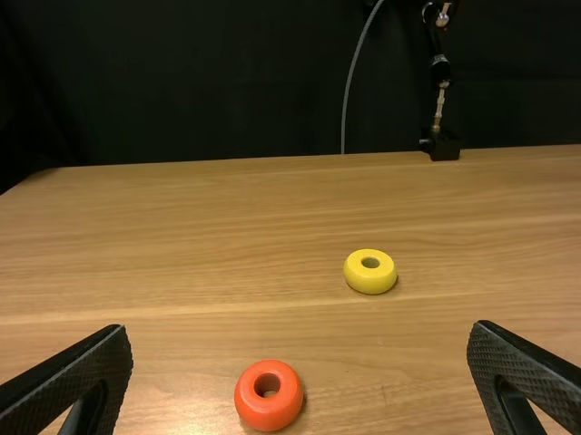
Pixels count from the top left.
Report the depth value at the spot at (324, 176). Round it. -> Maybe 54 centimeters.
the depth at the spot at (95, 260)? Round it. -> Roughly 37 centimeters.
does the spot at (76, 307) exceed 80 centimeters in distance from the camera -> no
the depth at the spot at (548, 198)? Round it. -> Roughly 46 centimeters.
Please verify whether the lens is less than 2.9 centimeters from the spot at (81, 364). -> no
